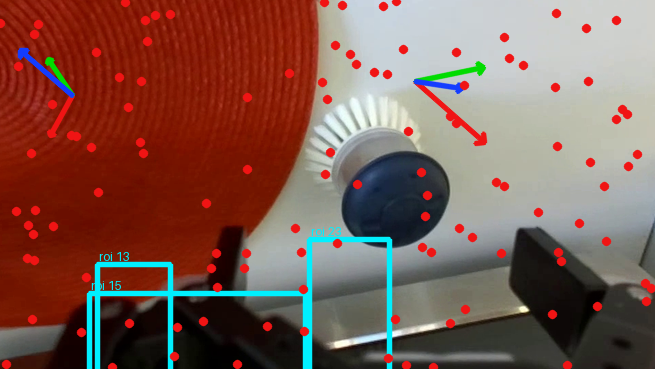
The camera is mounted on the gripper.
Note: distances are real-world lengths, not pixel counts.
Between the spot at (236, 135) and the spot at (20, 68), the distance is 120 millimetres.
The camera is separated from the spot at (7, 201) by 286 millimetres.
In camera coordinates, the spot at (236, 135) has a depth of 297 millimetres.
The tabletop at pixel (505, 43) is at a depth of 309 millimetres.
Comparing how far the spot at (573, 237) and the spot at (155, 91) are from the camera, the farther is the spot at (573, 237).
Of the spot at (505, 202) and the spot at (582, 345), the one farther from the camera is the spot at (505, 202).
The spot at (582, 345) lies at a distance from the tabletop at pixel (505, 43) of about 249 millimetres.
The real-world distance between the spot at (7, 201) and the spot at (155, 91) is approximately 114 millimetres.
